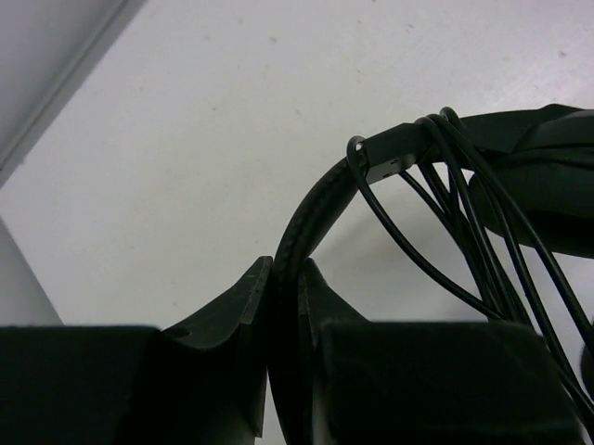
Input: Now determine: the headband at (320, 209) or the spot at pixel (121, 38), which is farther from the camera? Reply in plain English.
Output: Comparing the spot at pixel (121, 38) and the headband at (320, 209), the more distant object is the spot at pixel (121, 38).
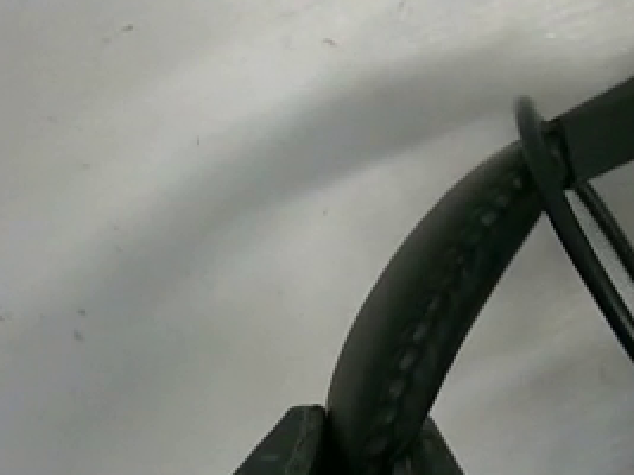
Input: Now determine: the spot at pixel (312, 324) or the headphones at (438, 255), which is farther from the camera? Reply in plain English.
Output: Comparing the headphones at (438, 255) and the spot at pixel (312, 324), the more distant object is the spot at pixel (312, 324).
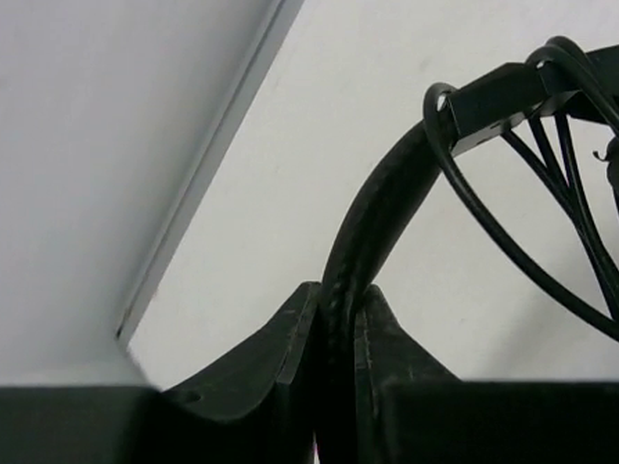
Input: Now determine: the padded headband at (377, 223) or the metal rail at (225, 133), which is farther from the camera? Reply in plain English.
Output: Comparing the metal rail at (225, 133) and the padded headband at (377, 223), the more distant object is the metal rail.
